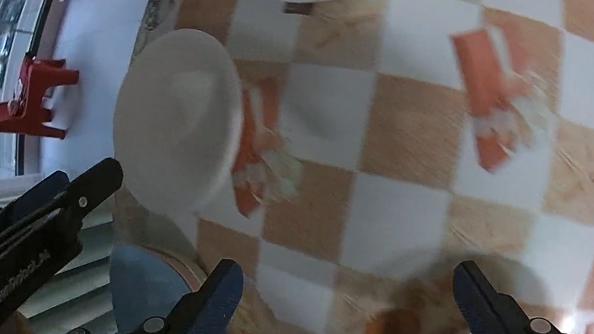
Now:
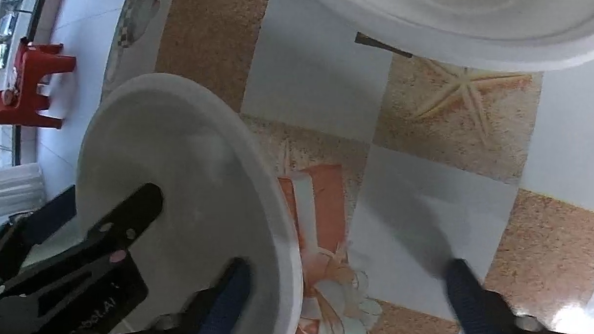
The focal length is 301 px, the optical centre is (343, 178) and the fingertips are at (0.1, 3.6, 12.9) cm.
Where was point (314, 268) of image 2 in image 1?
[261, 141]
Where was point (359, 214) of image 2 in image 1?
[286, 103]
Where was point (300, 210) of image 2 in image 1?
[254, 105]
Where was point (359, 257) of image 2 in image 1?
[286, 130]
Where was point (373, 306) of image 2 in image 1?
[297, 165]
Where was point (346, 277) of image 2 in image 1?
[279, 145]
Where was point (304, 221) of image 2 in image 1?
[256, 112]
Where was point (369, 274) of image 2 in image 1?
[292, 141]
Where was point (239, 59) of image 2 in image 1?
[222, 28]
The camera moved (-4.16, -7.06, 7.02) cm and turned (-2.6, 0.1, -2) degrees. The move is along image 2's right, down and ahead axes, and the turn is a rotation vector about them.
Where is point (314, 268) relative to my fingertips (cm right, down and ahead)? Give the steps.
Same point in image 1: (261, 141)
Lens distortion: small
With the camera's turn undone = (261, 141) rotated by (2.6, -0.1, 2) degrees = (261, 124)
Disparity in y = 124 - 268 = -144 px
Pixels from centre = 124 - 178 = -54 px
Depth = (focal length · move down - pixels from centre · move ahead) / disparity = (301 · (-7.06) - (-54) · 7.02) / (-144) = (-2125.06 - (-379.08)) / (-144) = -1745.98 / (-144) = 12.1 cm
Right of the camera ≈ -1.2 cm
Down from the camera ≈ 3.8 cm
From the fingertips = (right, down, depth) - fingertips = (-1.2, 3.8, 12.1) - (0.1, 3.6, 12.9) = (-1.3, 0.2, -0.8) cm
If I closed now, would that point be between the fingertips? yes
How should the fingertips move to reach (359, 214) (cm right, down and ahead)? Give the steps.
Same point in image 1: (286, 103)
Lens distortion: small
With the camera's turn undone = (286, 103) rotated by (2.6, -0.1, 2) degrees = (288, 86)
Disparity in y = 86 - 214 = -128 px
Pixels from centre = 86 - 178 = -92 px
Depth = (focal length · move down - pixels from centre · move ahead) / disparity = (301 · (-7.06) - (-92) · 7.02) / (-128) = (-2125.06 - (-645.84)) / (-128) = -1479.22 / (-128) = 11.6 cm
Right of the camera = (x - centre x) · depth / focal length = (359 - 343) · 11.6 / 301 = 0.6 cm
Down from the camera = (y - centre y) · depth / focal length = (214 - 178) · 11.6 / 301 = 1.4 cm
From the fingertips = (right, down, depth) - fingertips = (0.6, 1.4, 11.6) - (0.1, 3.6, 12.9) = (0.5, -2.2, -1.3) cm
If I closed now, would that point be between the fingertips? no
